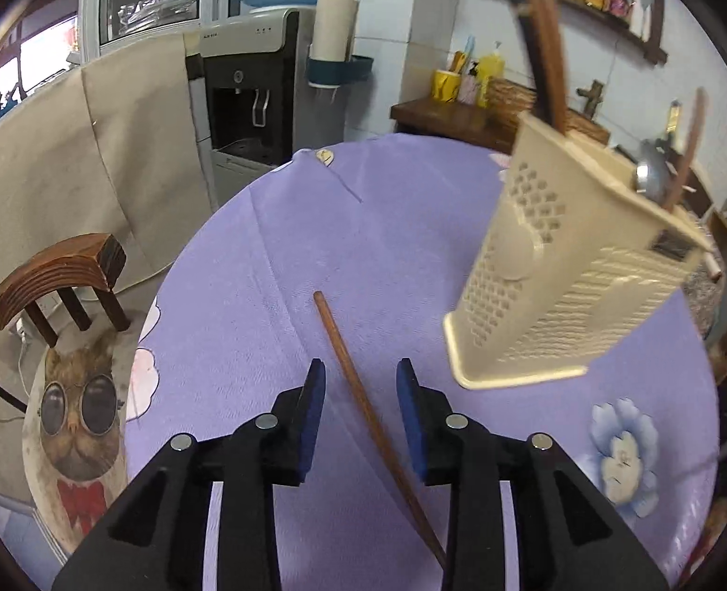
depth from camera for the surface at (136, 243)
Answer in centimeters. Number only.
65.0
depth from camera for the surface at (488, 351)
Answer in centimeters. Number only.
14.9
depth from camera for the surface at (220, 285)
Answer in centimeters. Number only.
21.0
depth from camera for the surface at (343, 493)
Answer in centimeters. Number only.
13.1
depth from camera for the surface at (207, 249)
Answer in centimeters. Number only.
23.3
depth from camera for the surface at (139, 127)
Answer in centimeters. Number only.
47.8
